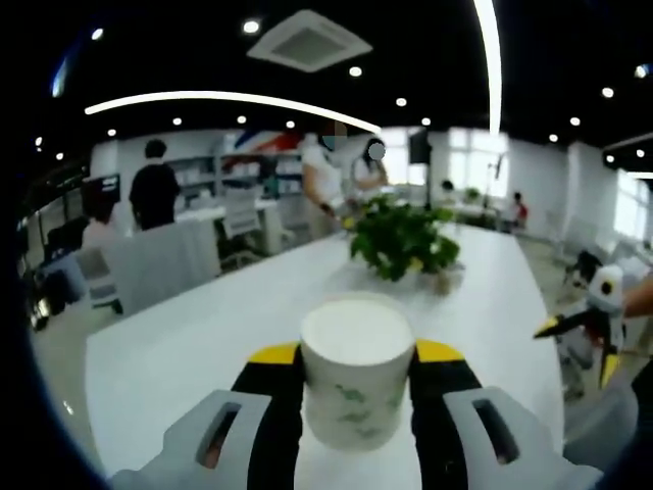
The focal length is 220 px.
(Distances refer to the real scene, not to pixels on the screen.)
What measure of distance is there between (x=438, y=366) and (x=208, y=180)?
17.085 feet

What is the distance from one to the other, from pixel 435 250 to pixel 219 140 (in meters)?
5.270

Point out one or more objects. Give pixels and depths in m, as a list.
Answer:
- white table [204, 337]: 0.463 m
- potted green plant [400, 237]: 0.587 m
- white paper cup [356, 373]: 0.074 m

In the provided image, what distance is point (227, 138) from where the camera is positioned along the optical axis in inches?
158.83

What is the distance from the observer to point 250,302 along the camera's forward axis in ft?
2.116

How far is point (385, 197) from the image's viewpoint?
0.722m

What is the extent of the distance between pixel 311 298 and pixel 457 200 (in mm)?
3740

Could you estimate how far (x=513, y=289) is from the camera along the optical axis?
687mm

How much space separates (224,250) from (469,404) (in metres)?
3.221

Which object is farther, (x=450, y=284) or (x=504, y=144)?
(x=504, y=144)

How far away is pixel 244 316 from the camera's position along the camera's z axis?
572 millimetres

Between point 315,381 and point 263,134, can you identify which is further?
point 263,134

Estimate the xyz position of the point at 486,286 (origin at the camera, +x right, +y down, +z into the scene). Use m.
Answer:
(0.549, 0.141, 0.734)

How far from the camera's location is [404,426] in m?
0.278

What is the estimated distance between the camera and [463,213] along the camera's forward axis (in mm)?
2912

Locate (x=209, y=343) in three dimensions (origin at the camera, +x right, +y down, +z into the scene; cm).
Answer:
(-36.2, 24.1, 44.6)

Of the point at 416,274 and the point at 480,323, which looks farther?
the point at 416,274

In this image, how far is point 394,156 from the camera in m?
5.544
